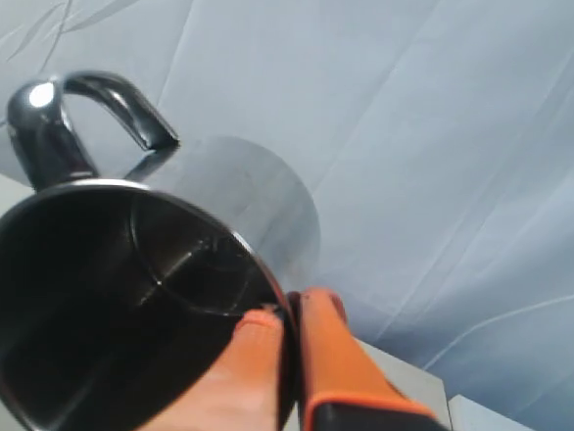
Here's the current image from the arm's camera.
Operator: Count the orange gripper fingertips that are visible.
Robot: Two.
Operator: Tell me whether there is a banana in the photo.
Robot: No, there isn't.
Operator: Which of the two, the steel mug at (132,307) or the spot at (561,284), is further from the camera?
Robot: spot at (561,284)
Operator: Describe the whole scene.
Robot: A shiny, dark grey metal mug is tipped so that its open mouth faces the camera, with its handle at the upper left. Two orange gripper fingertips are at its rim near the bottom of the view. Behind it hangs a pale blue-grey, creased sheet, with some white surface showing near the bottom.
